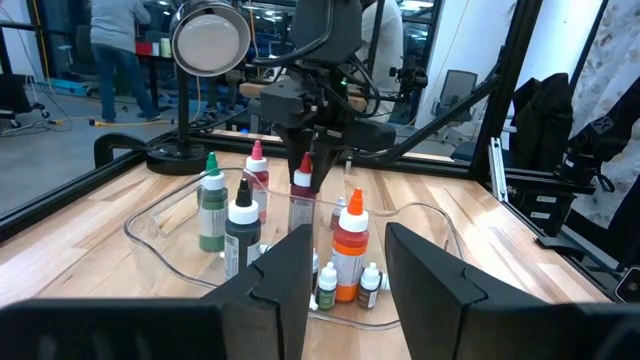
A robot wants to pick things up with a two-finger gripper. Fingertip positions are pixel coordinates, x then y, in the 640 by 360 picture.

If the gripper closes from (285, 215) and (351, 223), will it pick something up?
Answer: No

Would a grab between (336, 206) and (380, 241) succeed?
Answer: Yes

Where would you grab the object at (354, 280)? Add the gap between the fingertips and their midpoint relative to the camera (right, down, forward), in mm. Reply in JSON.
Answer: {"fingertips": [[327, 232], [384, 220]], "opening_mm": 70, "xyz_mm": [33, 41, 312]}

